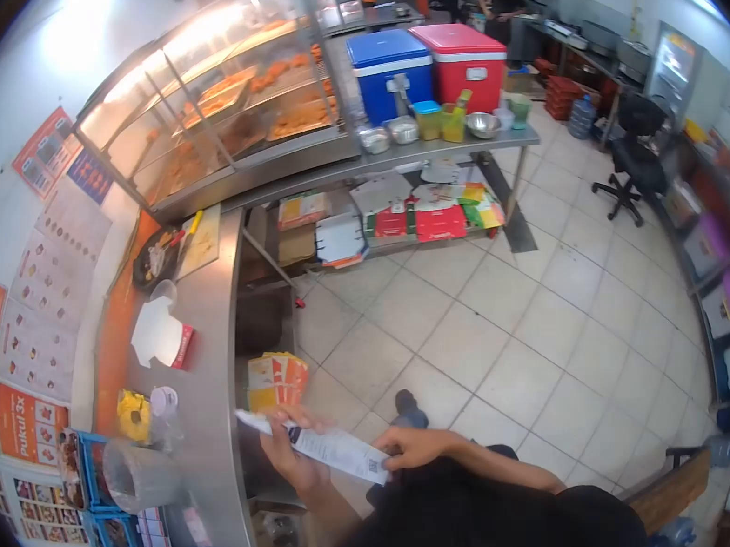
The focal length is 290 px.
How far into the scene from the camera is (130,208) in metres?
1.191

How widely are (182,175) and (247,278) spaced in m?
0.909

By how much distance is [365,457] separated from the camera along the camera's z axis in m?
0.351

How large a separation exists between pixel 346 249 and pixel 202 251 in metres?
0.881

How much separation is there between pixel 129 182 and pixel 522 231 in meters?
2.449

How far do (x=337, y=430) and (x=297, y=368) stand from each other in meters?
0.409

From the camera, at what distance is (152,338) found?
2.765ft

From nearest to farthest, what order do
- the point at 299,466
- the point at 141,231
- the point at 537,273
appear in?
the point at 299,466, the point at 141,231, the point at 537,273

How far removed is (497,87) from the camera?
1021 mm

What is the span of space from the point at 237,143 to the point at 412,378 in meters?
1.491

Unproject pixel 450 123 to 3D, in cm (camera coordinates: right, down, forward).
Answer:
(34.9, -63.1, 104.1)

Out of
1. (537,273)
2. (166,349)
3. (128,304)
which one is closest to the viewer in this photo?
(166,349)

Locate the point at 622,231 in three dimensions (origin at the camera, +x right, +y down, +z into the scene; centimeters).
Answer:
(206.7, -37.0, 158.7)

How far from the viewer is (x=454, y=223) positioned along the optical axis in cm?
170.6

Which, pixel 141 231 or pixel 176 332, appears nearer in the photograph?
pixel 176 332

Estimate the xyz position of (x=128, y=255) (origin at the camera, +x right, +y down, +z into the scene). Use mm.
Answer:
(-1269, -115, 1143)

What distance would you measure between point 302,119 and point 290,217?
928 mm

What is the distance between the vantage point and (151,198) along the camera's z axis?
3.779 feet

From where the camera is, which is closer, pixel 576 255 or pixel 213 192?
pixel 213 192

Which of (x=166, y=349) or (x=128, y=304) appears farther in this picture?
(x=128, y=304)

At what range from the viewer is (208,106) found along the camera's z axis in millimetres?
973

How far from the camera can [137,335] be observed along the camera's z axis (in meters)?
0.823

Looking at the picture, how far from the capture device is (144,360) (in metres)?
0.819
